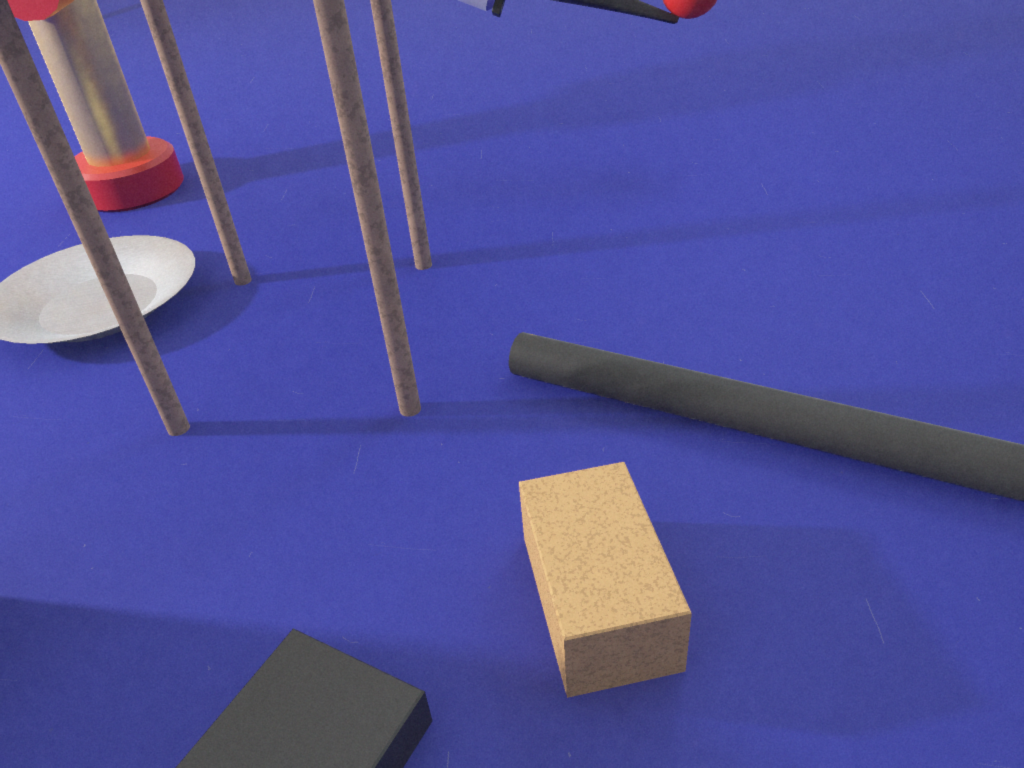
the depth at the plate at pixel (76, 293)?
574 millimeters
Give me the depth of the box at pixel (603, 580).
300 millimeters
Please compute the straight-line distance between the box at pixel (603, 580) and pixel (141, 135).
599 millimeters
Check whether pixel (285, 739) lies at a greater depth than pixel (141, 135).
no
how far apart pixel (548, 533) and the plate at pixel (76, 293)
432 millimeters
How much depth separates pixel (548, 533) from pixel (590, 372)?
110 millimeters
